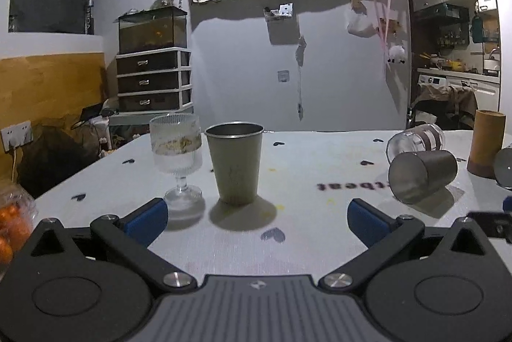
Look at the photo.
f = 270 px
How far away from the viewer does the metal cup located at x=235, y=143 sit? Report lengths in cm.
It's 34.3 cm away.
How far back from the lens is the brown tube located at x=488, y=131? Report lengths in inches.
That's 14.3 in.
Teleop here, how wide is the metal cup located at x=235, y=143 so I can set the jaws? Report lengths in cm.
6.4 cm wide.
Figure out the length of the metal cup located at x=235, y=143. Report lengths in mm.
That's around 118 mm.
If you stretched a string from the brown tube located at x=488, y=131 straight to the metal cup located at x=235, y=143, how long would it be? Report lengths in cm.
I get 45.0 cm.
